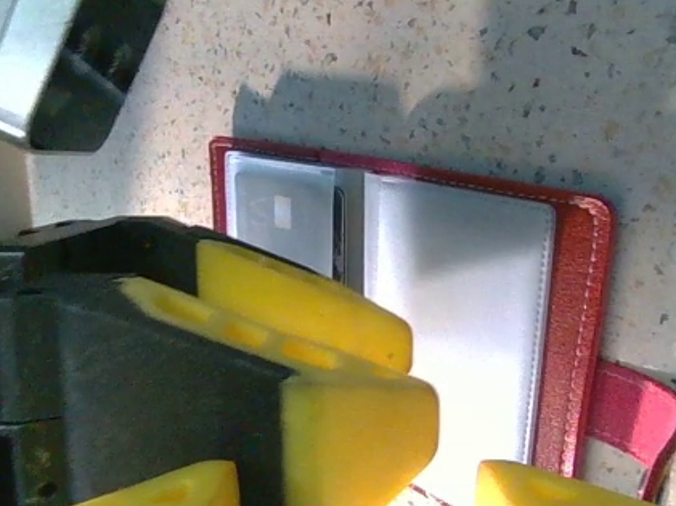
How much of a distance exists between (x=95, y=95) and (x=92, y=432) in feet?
0.235

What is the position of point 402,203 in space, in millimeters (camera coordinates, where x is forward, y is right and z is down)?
(180, 18, -14)

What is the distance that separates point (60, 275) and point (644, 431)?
0.133 meters

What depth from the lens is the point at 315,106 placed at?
209mm

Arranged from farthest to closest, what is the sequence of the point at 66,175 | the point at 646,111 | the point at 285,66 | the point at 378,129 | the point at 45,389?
the point at 66,175 > the point at 285,66 > the point at 378,129 > the point at 646,111 > the point at 45,389

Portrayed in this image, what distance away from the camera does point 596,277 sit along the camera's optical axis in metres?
0.143

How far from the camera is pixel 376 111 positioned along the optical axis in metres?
0.190

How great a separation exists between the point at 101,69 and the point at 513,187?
0.099m

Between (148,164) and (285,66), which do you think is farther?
(148,164)

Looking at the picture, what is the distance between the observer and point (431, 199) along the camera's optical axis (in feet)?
0.565

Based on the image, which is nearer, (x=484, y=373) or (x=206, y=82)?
(x=484, y=373)

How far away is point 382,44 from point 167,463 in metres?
0.133

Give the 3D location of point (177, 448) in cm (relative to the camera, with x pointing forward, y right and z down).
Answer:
(9.4, -2.4, 2.9)

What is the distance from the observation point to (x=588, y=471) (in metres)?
0.162

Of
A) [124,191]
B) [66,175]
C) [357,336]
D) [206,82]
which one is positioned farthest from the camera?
[66,175]

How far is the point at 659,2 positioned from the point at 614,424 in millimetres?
97

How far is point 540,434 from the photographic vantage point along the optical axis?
16.2 cm

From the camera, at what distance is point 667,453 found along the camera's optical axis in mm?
143

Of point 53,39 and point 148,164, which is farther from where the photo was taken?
point 148,164

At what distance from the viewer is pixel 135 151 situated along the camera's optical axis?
0.998 ft

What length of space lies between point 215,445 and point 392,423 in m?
0.031

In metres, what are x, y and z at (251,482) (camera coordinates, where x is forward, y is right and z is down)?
(0.094, -0.013, 0.035)

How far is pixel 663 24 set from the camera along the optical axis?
0.129 m
